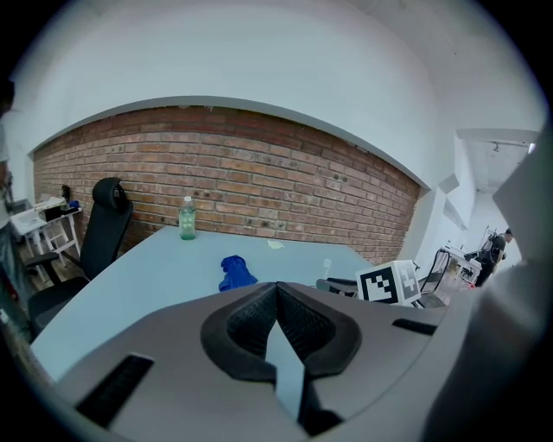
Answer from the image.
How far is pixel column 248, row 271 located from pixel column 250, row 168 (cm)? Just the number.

51.6

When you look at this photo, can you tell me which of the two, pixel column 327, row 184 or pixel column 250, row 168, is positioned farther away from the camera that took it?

pixel column 327, row 184

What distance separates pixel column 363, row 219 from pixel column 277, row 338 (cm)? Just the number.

97.1

